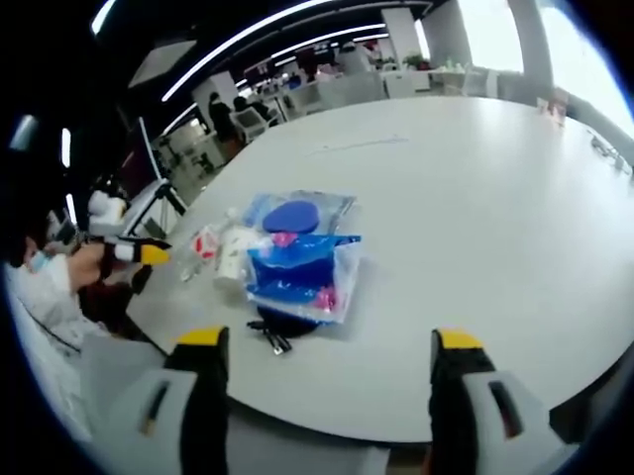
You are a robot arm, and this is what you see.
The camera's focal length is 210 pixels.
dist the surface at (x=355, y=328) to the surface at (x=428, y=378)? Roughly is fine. about 94 mm
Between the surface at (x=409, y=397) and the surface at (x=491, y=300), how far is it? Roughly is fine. about 131 mm
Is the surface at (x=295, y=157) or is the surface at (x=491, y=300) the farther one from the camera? the surface at (x=295, y=157)
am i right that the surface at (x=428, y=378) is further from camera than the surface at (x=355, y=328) no
